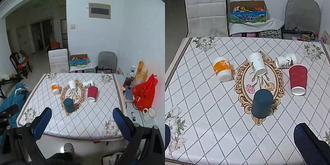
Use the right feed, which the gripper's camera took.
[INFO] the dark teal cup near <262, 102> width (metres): 0.070
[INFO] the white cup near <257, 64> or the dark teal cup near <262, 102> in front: dark teal cup
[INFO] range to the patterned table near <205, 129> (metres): 0.535
